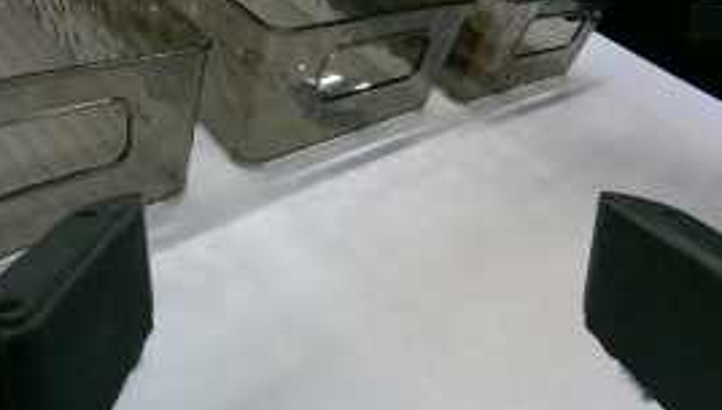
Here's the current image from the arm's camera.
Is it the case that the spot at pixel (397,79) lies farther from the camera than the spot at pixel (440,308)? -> yes
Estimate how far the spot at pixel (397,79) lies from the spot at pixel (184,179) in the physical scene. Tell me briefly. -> Approximately 13.9 centimeters.
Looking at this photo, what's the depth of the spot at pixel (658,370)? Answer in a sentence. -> The depth is 8.6 centimeters.
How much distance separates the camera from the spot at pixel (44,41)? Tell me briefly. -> 30.9 centimeters, roughly.
